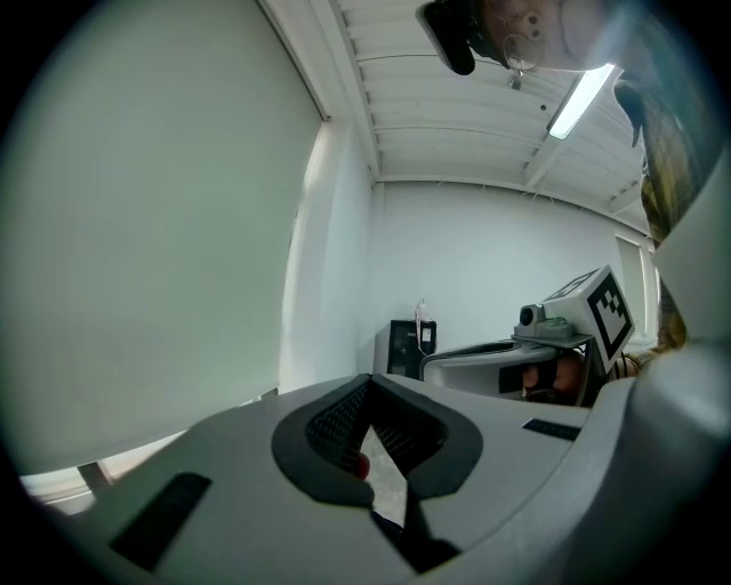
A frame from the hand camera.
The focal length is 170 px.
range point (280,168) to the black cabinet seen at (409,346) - 1.43 m.
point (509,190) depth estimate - 1.56 m.
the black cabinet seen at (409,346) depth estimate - 1.30 m.
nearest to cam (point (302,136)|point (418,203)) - Point (302,136).
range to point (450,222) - 1.67 m.
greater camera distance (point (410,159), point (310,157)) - Point (410,159).
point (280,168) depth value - 0.69 m.
